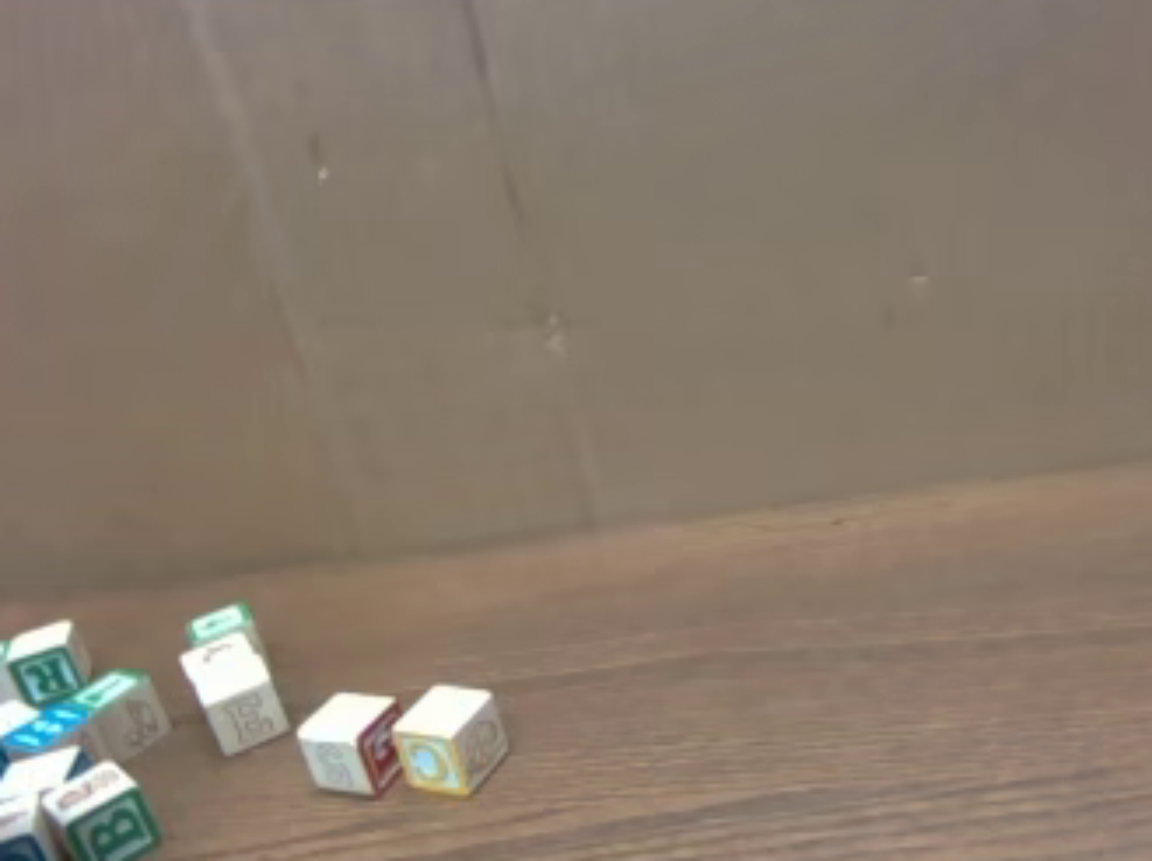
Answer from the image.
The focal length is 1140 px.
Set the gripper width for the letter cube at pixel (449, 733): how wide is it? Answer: 4.6 centimeters
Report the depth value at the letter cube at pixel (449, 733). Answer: 43.2 centimeters
